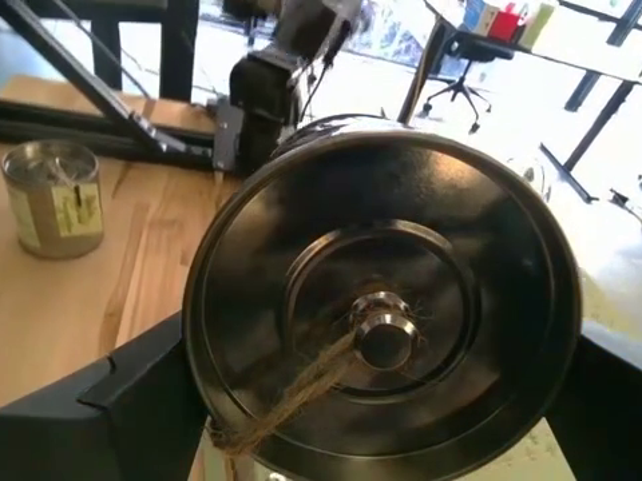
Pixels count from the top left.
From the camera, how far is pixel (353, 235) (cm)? Around 7.9 cm.
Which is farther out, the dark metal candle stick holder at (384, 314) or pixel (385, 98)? pixel (385, 98)
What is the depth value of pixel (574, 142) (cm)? The camera is 348.6 cm from pixel (574, 142).
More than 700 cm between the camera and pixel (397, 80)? No
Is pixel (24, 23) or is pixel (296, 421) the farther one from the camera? That's pixel (24, 23).
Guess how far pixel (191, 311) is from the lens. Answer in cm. 8.1 cm or so.
